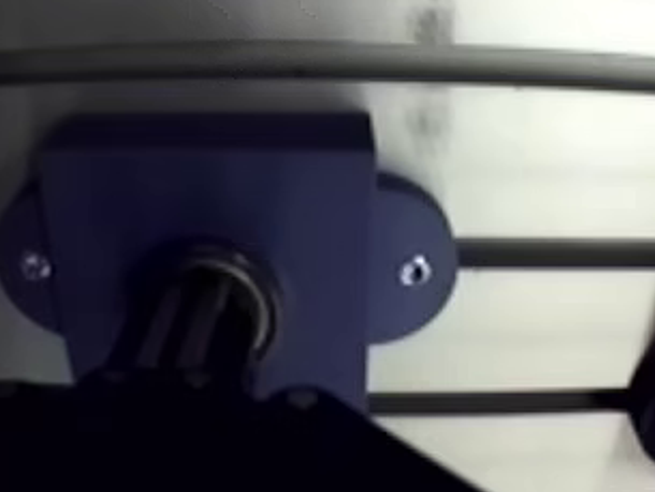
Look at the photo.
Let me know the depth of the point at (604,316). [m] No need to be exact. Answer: 0.22 metres
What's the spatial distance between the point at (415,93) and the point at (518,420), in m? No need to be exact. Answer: 0.11 metres
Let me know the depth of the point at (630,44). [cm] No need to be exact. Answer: 18 centimetres
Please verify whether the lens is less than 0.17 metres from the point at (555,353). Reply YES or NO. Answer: NO
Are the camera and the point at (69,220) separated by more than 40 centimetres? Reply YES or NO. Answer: NO
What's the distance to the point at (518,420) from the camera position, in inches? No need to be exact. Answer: 9 inches
